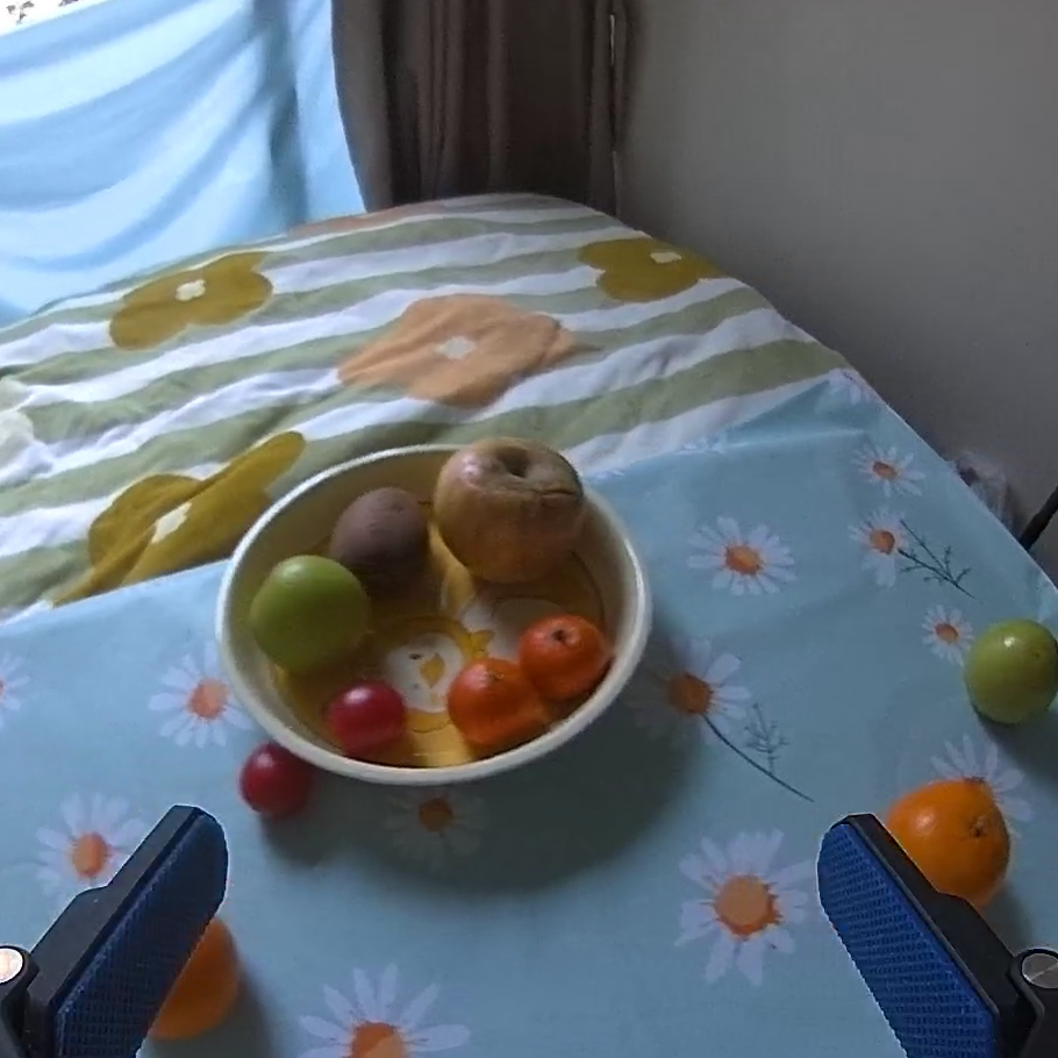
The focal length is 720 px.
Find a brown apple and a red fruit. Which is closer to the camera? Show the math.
Brown apple: pixel (509, 512), depth ~ 31.2 cm
Red fruit: pixel (366, 715), depth ~ 28.3 cm
Comparison: 28.3 < 31.2
Closer: red fruit
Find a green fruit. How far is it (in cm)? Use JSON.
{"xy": [1012, 671], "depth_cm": 29.1}
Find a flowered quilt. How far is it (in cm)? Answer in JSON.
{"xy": [68, 413], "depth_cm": 77.9}
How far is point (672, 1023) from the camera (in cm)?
23.3
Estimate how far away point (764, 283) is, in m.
1.110
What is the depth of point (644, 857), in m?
0.278
